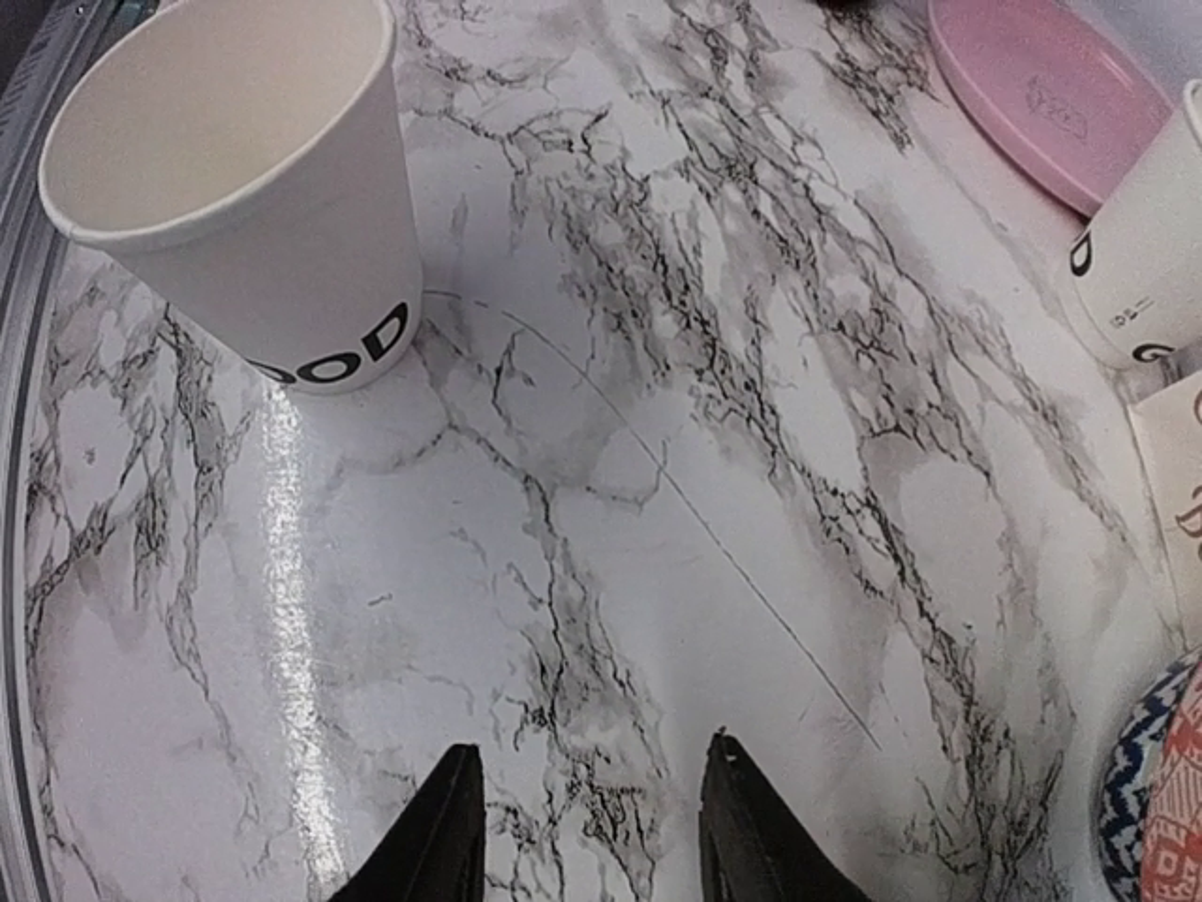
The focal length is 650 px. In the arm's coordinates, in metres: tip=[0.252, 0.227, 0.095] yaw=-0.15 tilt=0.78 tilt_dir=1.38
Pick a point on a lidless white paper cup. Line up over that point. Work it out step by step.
Lidless white paper cup: at (222, 155)
Going straight down, the gripper lands at: (577, 724)
Offset right in the image ~ -0.097 m
Offset up in the image ~ 0.139 m
Image right, in the arm's axes = (cos(yaw), sin(yaw)) = (cos(-0.15), sin(-0.15)) = (0.989, -0.149)
Image up, in the arm's axes = (-sin(yaw), cos(yaw)) = (0.149, 0.989)
Move = offset right * image right + offset up * image up = -0.097 * (0.989, -0.149) + 0.139 * (0.149, 0.989) = (-0.075, 0.152) m
Target = tip + move = (0.252, 0.227) + (-0.075, 0.152) = (0.177, 0.379) m
Length of the move = sqrt((-0.075)**2 + 0.152**2) = 0.169 m
Lined up before moving (within 0.02 m)? 0.169 >= 0.02, so no
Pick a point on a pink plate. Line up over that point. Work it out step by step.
Pink plate: at (1045, 85)
Going straight down, the gripper lands at: (577, 724)
Offset right in the image ~ 0.271 m
Offset up in the image ~ 0.303 m
Image right, in the arm's axes = (cos(yaw), sin(yaw)) = (cos(-0.15), sin(-0.15)) = (0.989, -0.149)
Image up, in the arm's axes = (-sin(yaw), cos(yaw)) = (0.149, 0.989)
Move = offset right * image right + offset up * image up = 0.271 * (0.989, -0.149) + 0.303 * (0.149, 0.989) = (0.313, 0.259) m
Target = tip + move = (0.252, 0.227) + (0.313, 0.259) = (0.565, 0.486) m
Length of the move = sqrt(0.313**2 + 0.259**2) = 0.406 m
Lined up before moving (within 0.02 m)? 0.406 >= 0.02, so no
